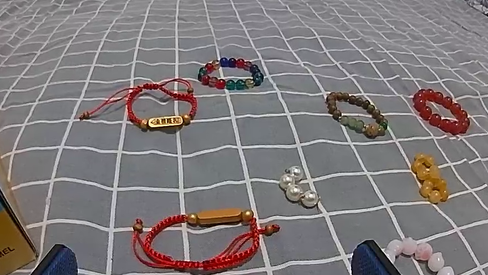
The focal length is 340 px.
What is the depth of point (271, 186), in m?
0.25
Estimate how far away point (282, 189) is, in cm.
24.4
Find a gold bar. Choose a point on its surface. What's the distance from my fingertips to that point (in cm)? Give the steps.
Where the fingertips would meet: at (213, 244), depth ≈ 13.1 cm
Gold bar: at (161, 122), depth ≈ 29.2 cm
Ahead = object depth - fingertip depth = 29.2 - 13.1 = 16.1 cm
Right of the fingertips ≈ -4.5 cm
Down from the fingertips ≈ -6.3 cm
Straight-line distance = sqrt(ahead^2 + right^2 + down^2) = sqrt(16.1^2 + (-4.5)^2 + (-6.3)^2) = 17.9 cm
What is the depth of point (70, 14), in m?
0.56
